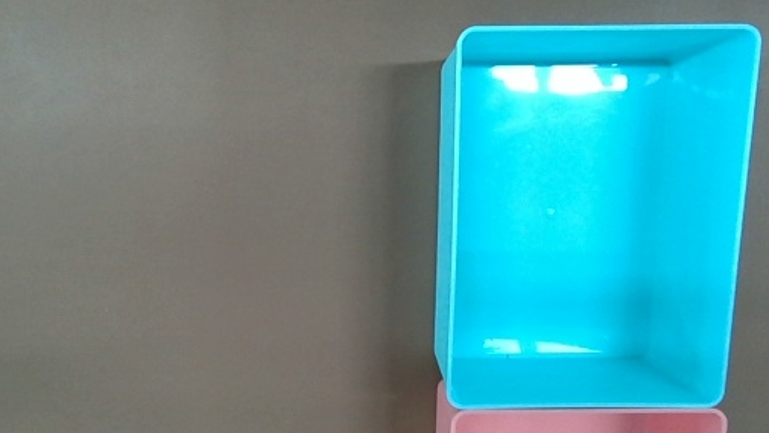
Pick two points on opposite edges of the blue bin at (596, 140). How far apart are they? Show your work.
Real size ≈ 32.4 cm
Edges: (591, 406), (601, 27)
Size in pixels = √((601 − 591)² + (406 − 27)²) = 379 px
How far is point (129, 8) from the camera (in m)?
0.561
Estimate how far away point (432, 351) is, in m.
0.604
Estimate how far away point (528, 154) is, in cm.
57.8
